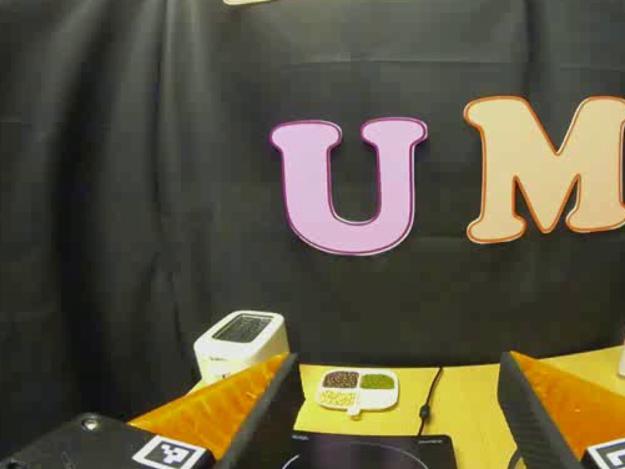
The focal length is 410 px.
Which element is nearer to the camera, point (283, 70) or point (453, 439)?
point (453, 439)

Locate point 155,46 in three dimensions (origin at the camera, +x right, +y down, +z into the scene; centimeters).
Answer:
(-38.3, -45.3, 76.5)

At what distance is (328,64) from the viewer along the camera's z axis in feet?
2.249

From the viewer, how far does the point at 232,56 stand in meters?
0.728

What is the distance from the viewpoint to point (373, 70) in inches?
26.30

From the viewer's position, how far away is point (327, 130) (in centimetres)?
71.3

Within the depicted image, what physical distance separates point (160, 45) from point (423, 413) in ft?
3.232

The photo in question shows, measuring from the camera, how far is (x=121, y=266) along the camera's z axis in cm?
76.3

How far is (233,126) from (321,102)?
18.4 centimetres

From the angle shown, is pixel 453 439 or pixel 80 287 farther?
pixel 80 287

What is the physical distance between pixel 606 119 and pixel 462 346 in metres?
0.596

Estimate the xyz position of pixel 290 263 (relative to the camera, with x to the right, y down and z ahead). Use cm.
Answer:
(-4.5, 6.6, 78.5)

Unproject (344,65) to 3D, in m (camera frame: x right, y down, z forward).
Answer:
(0.050, -0.354, 0.679)

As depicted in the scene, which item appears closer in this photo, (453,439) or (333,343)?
(453,439)

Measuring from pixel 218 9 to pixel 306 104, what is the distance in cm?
33.4

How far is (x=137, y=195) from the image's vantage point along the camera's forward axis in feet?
2.611

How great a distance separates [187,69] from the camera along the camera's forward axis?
2.481 ft

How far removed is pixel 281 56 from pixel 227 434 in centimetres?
75.6

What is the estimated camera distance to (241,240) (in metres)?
0.795

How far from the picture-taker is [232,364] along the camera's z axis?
23.85 inches

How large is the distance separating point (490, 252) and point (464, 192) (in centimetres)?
14.1
